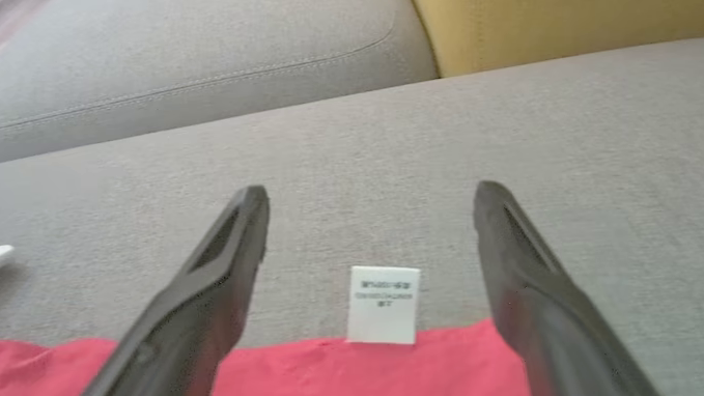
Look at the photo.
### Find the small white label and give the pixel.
(383, 305)

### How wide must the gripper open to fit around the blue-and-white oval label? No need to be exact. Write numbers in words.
blue-and-white oval label not found

